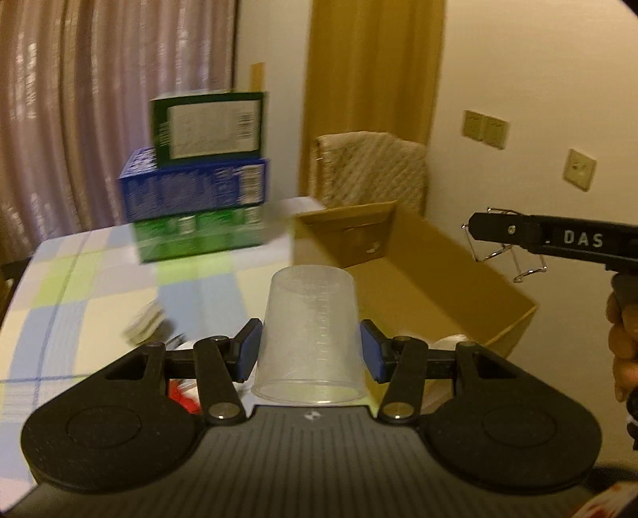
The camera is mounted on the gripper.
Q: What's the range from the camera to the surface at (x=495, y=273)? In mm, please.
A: It's about 368 millimetres away.
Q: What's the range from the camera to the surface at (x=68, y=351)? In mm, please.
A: It's about 330 millimetres away.
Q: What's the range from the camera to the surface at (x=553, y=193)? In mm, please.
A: It's about 604 millimetres away.
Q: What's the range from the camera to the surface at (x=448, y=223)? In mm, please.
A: It's about 982 millimetres away.
